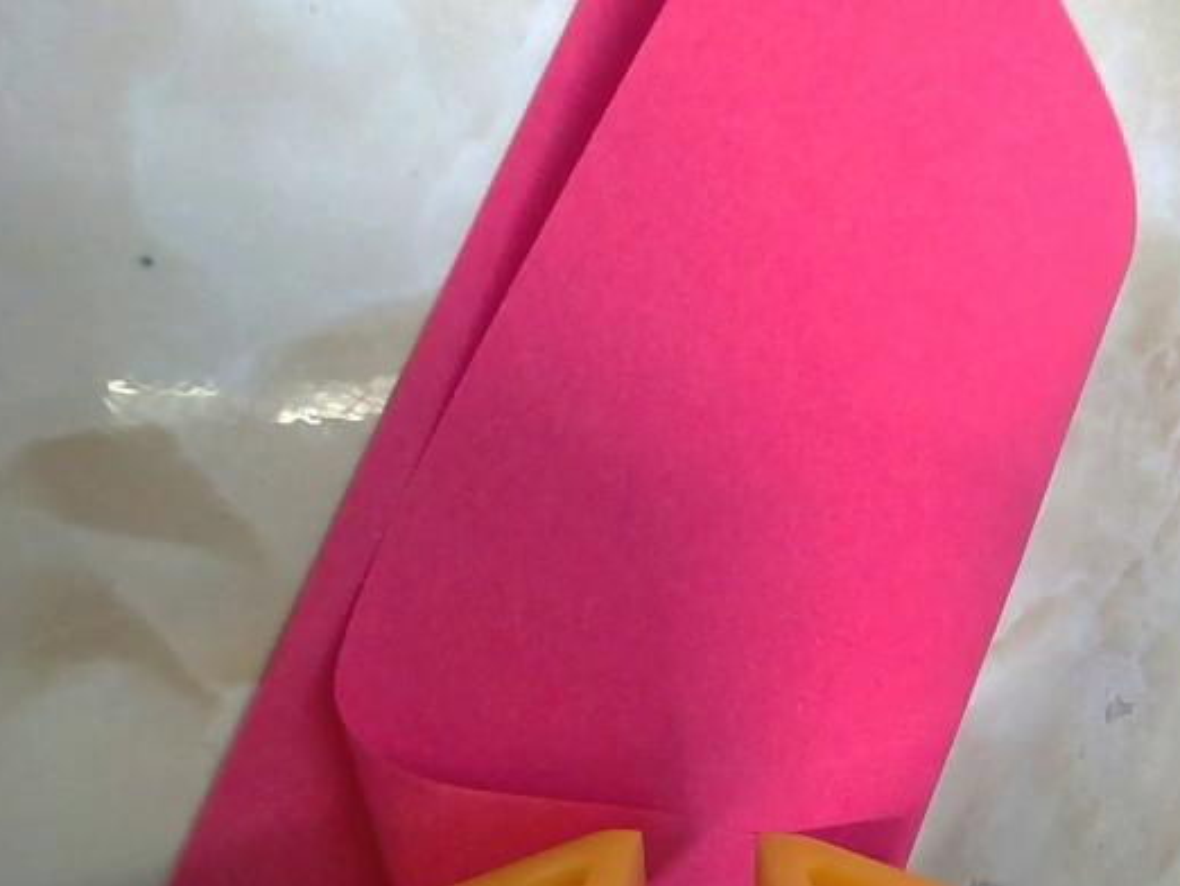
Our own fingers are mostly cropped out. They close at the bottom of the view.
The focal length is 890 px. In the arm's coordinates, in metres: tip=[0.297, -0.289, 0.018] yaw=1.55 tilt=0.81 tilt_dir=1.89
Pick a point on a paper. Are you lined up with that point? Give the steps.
Paper: at (686, 588)
Going straight down, the gripper lands at: (658, 850)
Gap right in the picture ≈ 0.004 m
Gap up in the picture ≈ 0.029 m
Picture right, in the arm's axes = (cos(yaw), sin(yaw)) = (cos(1.55), sin(1.55)) = (0.021, 1.000)
Picture up, in the arm's axes = (-sin(yaw), cos(yaw)) = (-1.000, 0.021)
Move = gap right × picture right + gap up × picture up = 0.004 × (0.021, 1.000) + 0.029 × (-1.000, 0.021) = (-0.029, 0.005) m
Target = tip + move = (0.297, -0.289) + (-0.029, 0.005) = (0.268, -0.284) m
Length of the move = √((-0.029)² + 0.005²) = 0.029 m
Lined up (within 0.02 m)? 0.029 ≥ 0.02, so no
